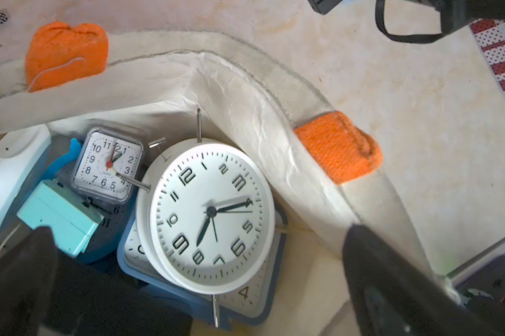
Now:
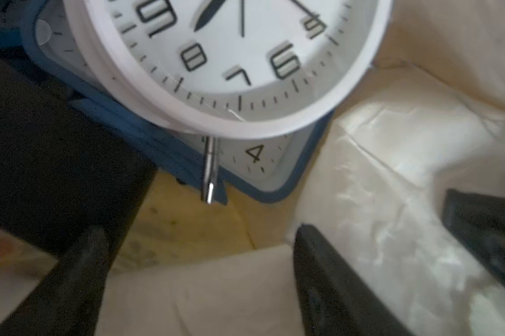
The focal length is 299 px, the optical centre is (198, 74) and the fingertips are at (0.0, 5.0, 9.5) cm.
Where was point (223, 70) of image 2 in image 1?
[212, 259]
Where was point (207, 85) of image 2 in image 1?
[206, 269]
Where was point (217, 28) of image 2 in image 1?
[206, 241]
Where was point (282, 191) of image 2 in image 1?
[263, 314]
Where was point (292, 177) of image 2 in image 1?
[267, 304]
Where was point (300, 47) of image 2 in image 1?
[243, 238]
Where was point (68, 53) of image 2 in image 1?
[137, 260]
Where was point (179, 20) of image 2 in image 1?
[190, 243]
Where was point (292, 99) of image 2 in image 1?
[244, 265]
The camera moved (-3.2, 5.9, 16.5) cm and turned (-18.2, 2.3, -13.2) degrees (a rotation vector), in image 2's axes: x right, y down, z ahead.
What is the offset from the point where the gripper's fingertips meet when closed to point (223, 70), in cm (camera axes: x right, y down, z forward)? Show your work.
In image 1: (212, 259)
Lens distortion: small, but non-square pixels can throw off triangulation
Depth by eye ≈ 9.8 cm
Right of the camera = (x - centre x) * depth / focal length = (223 - 198) * 9.8 / 299 = 0.8 cm
Down from the camera = (y - centre y) * depth / focal length = (70 - 74) * 9.8 / 299 = -0.1 cm
Offset = (right, down, depth) - fingertips = (0.8, -0.1, 9.8) - (0.0, 5.0, 9.5) = (0.8, -5.1, 0.3) cm
Is that point where the fingertips would close? no
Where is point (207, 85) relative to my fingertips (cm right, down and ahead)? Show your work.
In image 1: (206, 269)
Lens distortion: small, but non-square pixels can throw off triangulation
Depth by eye ≈ 9.7 cm
Right of the camera = (x - centre x) * depth / focal length = (207 - 198) * 9.7 / 299 = 0.3 cm
Down from the camera = (y - centre y) * depth / focal length = (85 - 74) * 9.7 / 299 = 0.4 cm
Offset = (right, down, depth) - fingertips = (0.3, 0.4, 9.7) - (0.0, 5.0, 9.5) = (0.3, -4.6, 0.2) cm
Is that point where the fingertips would close? no
